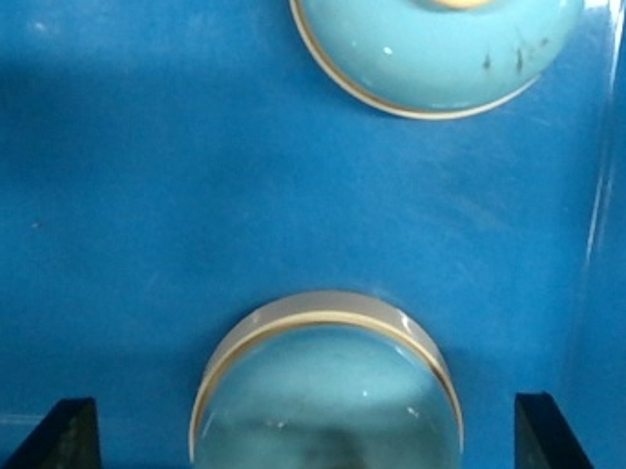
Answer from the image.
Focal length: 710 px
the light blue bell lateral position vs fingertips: right by 0.6 cm
